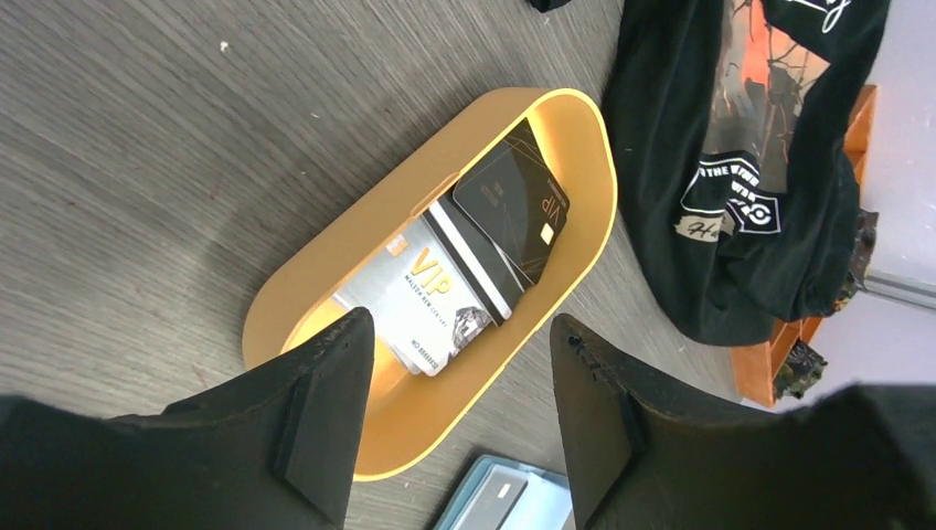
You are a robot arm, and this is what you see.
**How much more must the gripper move forward for its fingers to be level with the black card seen at (508,193)? Use cm.**
Still 8.8 centimeters.

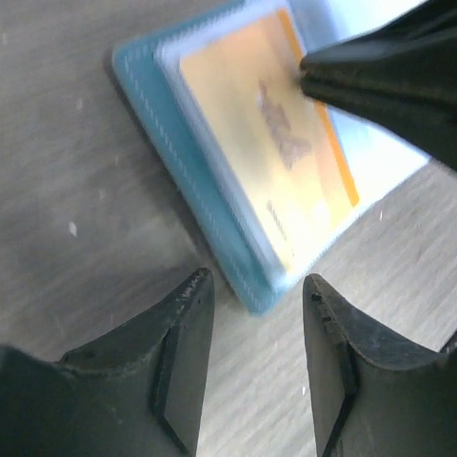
**How much more must the gripper move forward for its fingers to be level with the orange-tan card? Use cm.**
Still 4.0 centimeters.

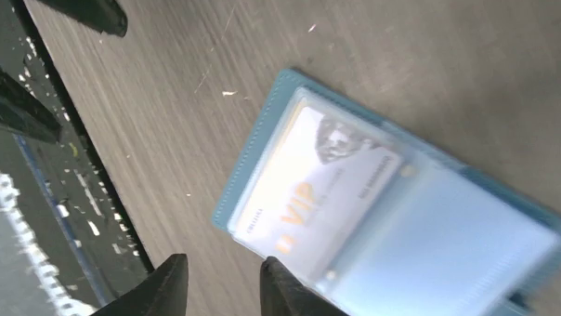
**How much more must the gripper move forward for its fingers to be level with the white VIP card seen at (333,163)? Use cm.**
Still 7.0 centimeters.

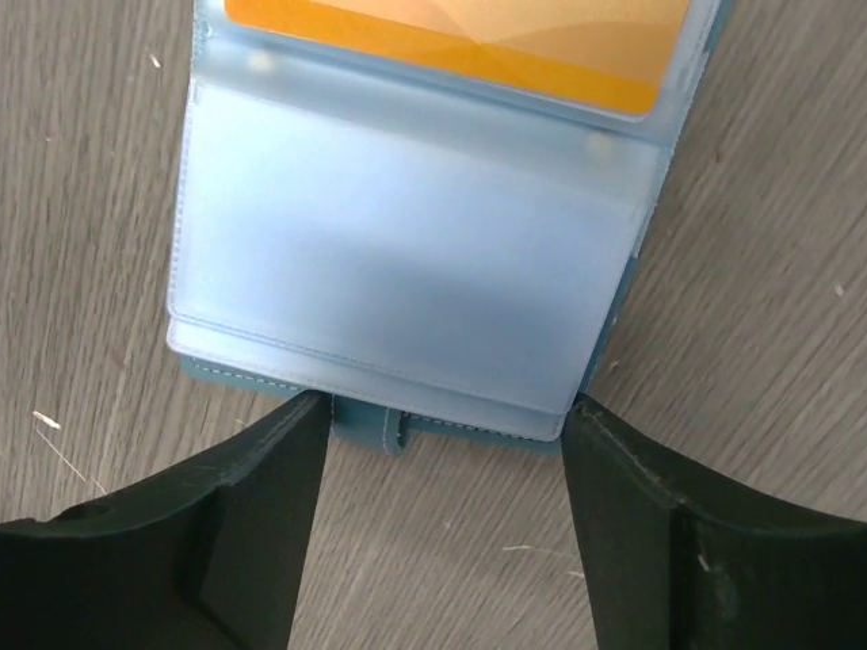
**How much more must the gripper move forward for its fingers to be level with the orange-tan card? Use cm.**
Still 2.7 centimeters.

